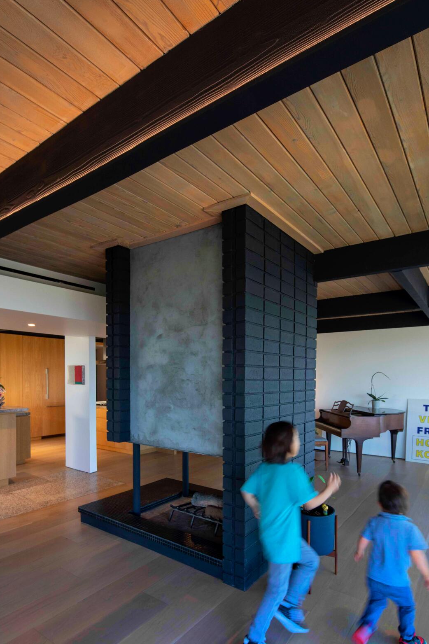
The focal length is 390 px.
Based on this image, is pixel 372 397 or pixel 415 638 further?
pixel 372 397

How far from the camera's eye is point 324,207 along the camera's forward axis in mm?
2968

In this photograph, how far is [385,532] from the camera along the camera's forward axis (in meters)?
2.09

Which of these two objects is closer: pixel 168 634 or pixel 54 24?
pixel 54 24

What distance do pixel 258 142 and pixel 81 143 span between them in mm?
930

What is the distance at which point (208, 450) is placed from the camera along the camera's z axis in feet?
10.4

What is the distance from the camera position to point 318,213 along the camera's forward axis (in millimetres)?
3076

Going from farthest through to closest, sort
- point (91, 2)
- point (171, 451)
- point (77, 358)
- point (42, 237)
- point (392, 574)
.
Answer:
point (171, 451)
point (77, 358)
point (42, 237)
point (392, 574)
point (91, 2)

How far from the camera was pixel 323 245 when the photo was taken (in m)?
3.86

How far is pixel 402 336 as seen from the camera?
24.8 ft

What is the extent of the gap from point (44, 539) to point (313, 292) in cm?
359

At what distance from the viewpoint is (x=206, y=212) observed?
308cm

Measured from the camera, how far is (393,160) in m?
2.32

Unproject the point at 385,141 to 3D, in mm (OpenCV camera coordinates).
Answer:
(938, -993, 2124)

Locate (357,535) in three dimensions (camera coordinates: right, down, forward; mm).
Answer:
(1373, 2047, 3698)

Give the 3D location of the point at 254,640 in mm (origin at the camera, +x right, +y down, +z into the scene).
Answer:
(214, 1714, 2081)

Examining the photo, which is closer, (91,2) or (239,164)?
(91,2)

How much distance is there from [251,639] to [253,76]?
2631 millimetres

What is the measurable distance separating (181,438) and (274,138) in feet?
8.05

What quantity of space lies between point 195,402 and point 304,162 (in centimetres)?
202

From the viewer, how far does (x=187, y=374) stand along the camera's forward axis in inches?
133

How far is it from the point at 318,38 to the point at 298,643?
2887mm

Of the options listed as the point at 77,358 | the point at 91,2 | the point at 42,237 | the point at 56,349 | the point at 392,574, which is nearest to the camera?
the point at 91,2
